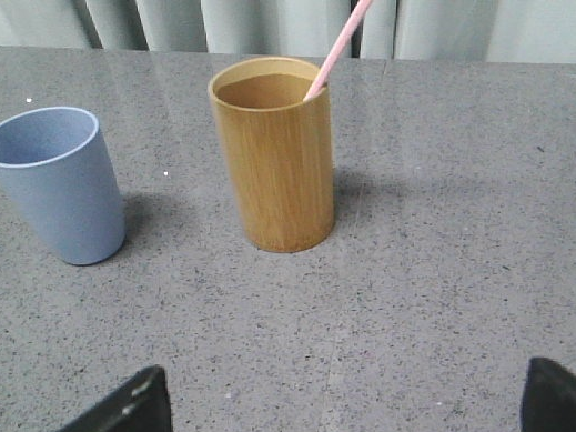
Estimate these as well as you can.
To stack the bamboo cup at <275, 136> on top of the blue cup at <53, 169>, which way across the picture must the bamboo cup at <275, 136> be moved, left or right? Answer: Left.
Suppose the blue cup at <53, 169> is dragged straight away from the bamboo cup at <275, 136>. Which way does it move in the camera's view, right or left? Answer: Left.
